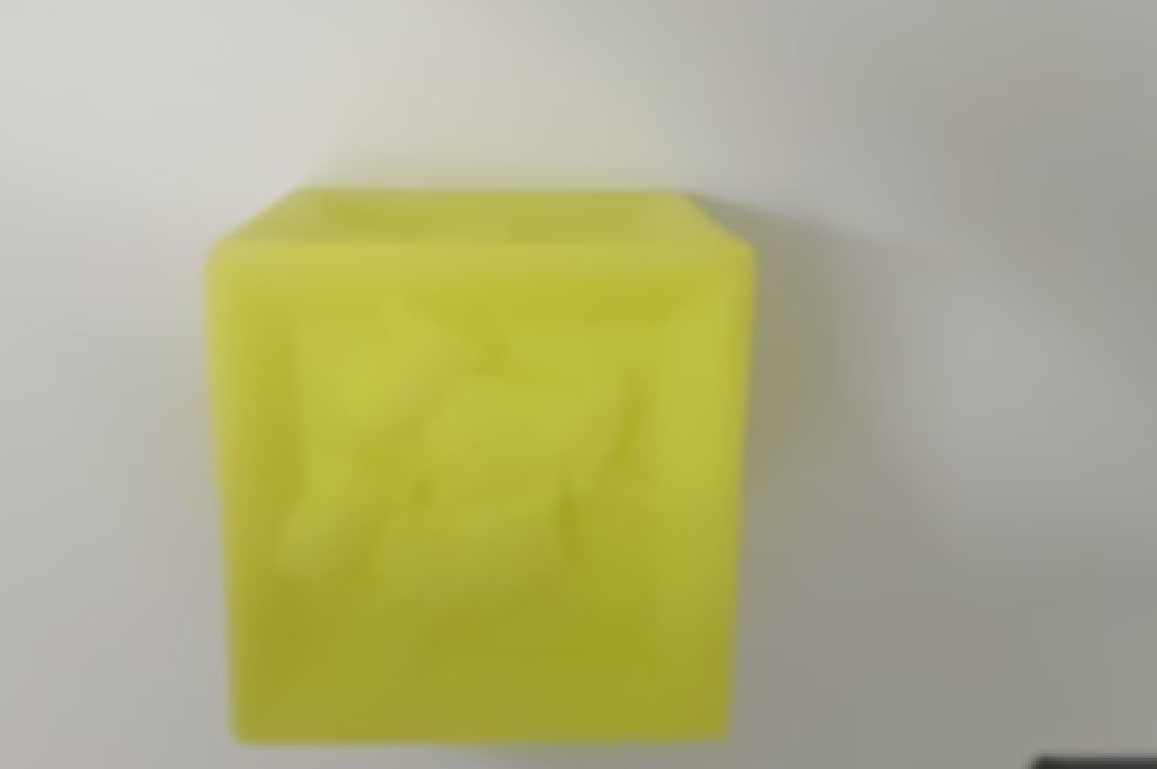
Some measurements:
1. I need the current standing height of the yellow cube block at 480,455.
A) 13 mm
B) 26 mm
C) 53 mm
C
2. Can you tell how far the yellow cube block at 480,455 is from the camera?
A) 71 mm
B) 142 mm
B
